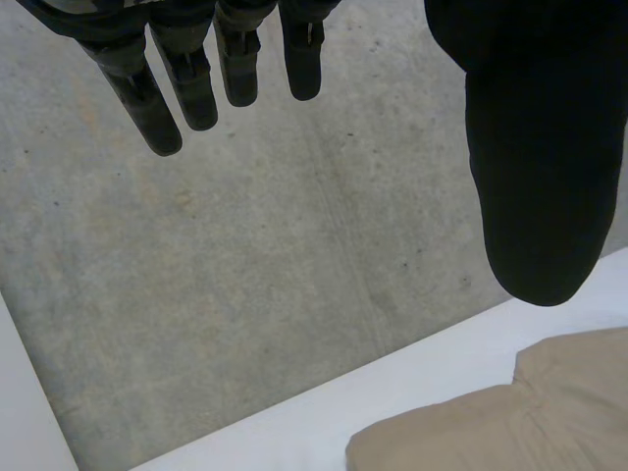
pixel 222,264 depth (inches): 27.0
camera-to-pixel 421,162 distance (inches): 29.7
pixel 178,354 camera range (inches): 26.6
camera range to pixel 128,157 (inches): 25.5
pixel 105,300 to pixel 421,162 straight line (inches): 24.7
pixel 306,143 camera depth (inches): 27.9
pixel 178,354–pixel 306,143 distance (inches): 17.4
